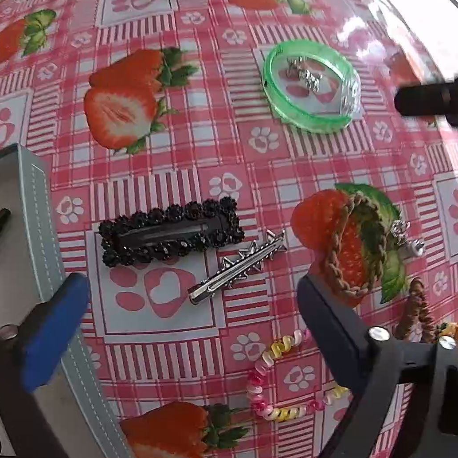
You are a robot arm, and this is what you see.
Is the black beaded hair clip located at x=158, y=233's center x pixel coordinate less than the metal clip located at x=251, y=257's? yes
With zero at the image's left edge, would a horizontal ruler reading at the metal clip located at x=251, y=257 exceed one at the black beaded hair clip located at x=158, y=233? yes
